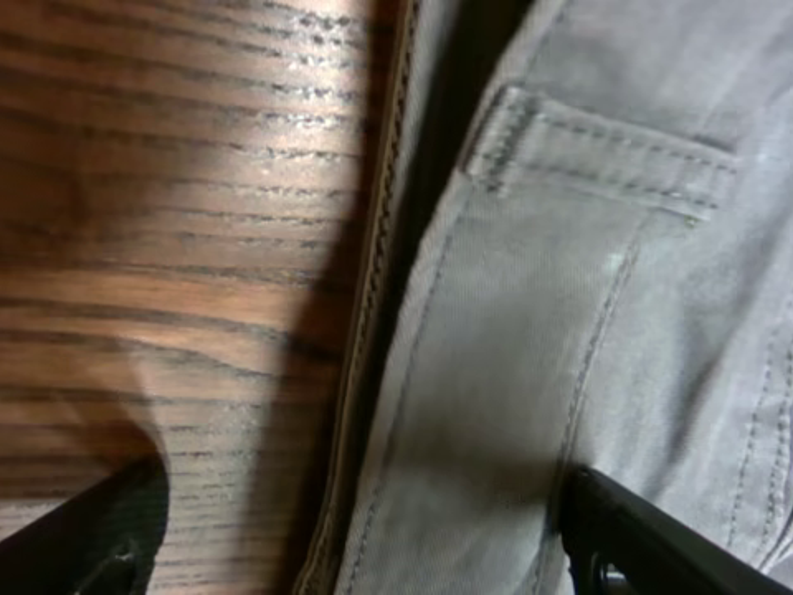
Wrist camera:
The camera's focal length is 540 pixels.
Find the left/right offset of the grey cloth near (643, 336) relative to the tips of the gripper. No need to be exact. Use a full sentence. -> Laterally, the grey cloth lies away from the gripper tips by 5 cm right.
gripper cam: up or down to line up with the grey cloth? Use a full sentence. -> Seen from the hand camera, aiming at the grey cloth calls for a shift up.
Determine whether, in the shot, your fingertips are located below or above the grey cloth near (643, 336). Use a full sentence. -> In the shot, the fingertips are below the grey cloth near (643, 336).
